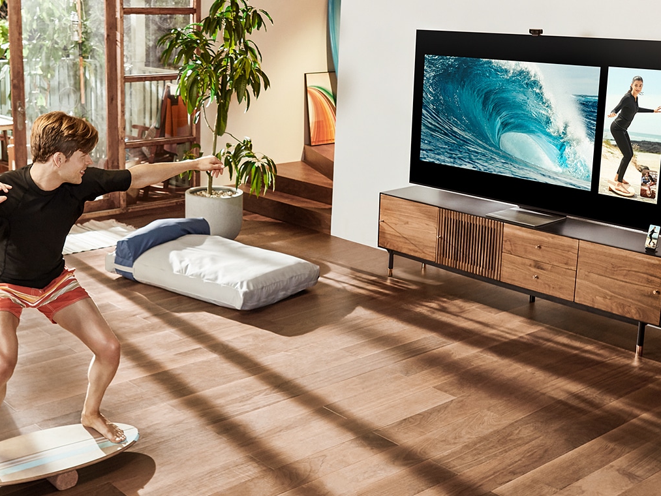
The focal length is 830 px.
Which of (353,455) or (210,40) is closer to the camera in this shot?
(353,455)

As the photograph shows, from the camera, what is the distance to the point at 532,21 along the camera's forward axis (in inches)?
192

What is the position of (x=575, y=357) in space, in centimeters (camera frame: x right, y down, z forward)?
(122, 55, 421)

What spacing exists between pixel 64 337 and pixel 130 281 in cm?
100

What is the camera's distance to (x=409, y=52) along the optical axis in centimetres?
558

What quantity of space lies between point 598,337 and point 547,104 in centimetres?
129

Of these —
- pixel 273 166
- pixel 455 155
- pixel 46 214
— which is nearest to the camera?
pixel 46 214

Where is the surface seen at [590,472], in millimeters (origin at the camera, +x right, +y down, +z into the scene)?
(963, 833, 3127)

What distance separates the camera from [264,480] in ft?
9.73

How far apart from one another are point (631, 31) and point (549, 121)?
2.00 ft

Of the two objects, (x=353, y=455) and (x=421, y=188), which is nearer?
(x=353, y=455)

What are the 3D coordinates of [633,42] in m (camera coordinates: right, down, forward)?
(1.49, -1.01, 4.17)

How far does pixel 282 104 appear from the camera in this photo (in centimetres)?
736

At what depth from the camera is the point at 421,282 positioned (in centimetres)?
534

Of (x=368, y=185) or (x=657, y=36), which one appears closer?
(x=657, y=36)

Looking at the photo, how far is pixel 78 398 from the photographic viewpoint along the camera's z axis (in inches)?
138

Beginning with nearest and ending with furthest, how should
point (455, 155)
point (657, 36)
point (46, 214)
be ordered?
point (46, 214), point (657, 36), point (455, 155)

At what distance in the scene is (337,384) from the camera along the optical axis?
3.80m

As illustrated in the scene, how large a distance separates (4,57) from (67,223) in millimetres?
4284

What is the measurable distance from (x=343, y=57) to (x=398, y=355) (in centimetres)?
270

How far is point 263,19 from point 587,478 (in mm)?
5218

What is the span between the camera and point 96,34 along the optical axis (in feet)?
21.0

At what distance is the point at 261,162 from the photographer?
622 centimetres
